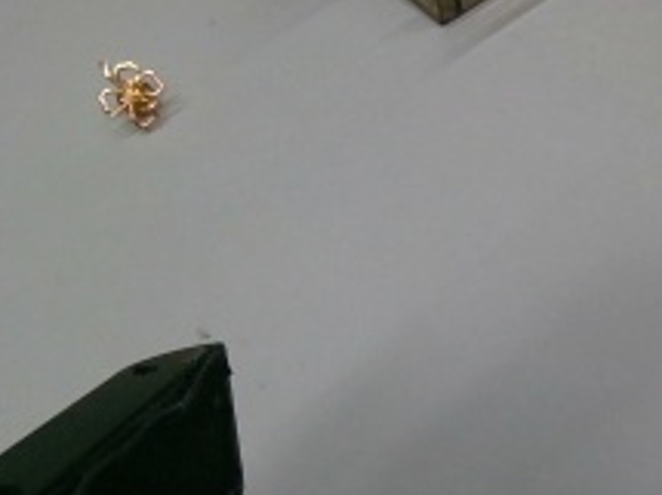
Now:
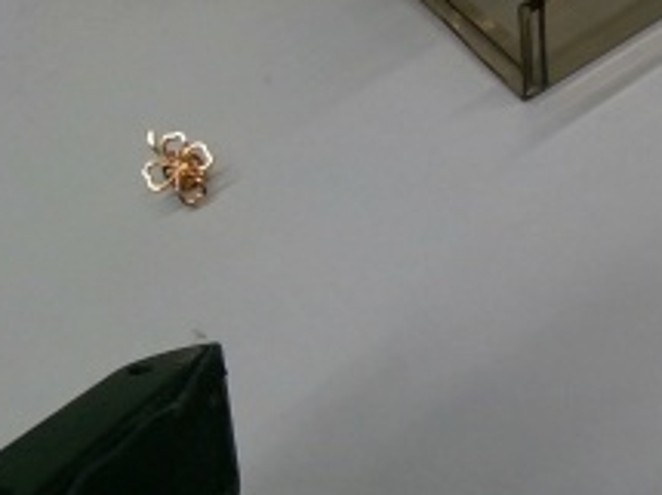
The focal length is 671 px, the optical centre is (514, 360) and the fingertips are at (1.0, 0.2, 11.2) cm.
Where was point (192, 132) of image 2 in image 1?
[142, 62]
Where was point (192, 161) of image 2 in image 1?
[144, 88]
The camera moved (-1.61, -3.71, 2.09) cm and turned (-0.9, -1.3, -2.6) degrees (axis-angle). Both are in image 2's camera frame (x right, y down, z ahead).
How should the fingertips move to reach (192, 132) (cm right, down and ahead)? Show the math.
Same point in image 1: (142, 62)
Lens distortion: small
With the camera's turn undone = (142, 62) rotated by (0.9, 1.3, 2.6) degrees = (173, 37)
Shift in y = 37 - 132 = -95 px
Pixels from centre = 37 - 360 = -323 px
Depth = (focal length * move down - pixels from centre * move ahead) / shift = (671 * (-3.71) - (-323) * 2.09) / (-95) = (-2489.41 - (-675.07)) / (-95) = -1814.34 / (-95) = 19.1 cm
Right of the camera = (x - centre x) * depth / focal length = (192 - 514) * 19.1 / 671 = -9.2 cm
Down from the camera = (y - centre y) * depth / focal length = (132 - 360) * 19.1 / 671 = -6.5 cm
From the fingertips = (right, down, depth) - fingertips = (-9.2, -6.5, 19.1) - (1.0, 0.2, 11.2) = (-10.2, -6.7, 7.9) cm
If I closed now, would that point be between the fingertips? no
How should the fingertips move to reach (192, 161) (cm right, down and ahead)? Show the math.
Same point in image 1: (144, 88)
Lens distortion: small
With the camera's turn undone = (144, 88) rotated by (0.9, 1.3, 2.6) degrees = (174, 63)
Shift in y = 63 - 161 = -98 px
Pixels from centre = 63 - 360 = -297 px
Depth = (focal length * move down - pixels from centre * move ahead) / shift = (671 * (-3.71) - (-297) * 2.09) / (-98) = (-2489.41 - (-620.73)) / (-98) = -1868.68 / (-98) = 19.1 cm
Right of the camera = (x - centre x) * depth / focal length = (192 - 514) * 19.1 / 671 = -9.2 cm
Down from the camera = (y - centre y) * depth / focal length = (161 - 360) * 19.1 / 671 = -5.7 cm
From the fingertips = (right, down, depth) - fingertips = (-9.2, -5.7, 19.1) - (1.0, 0.2, 11.2) = (-10.2, -5.9, 7.9) cm
If I closed now, would that point be between the fingertips? no
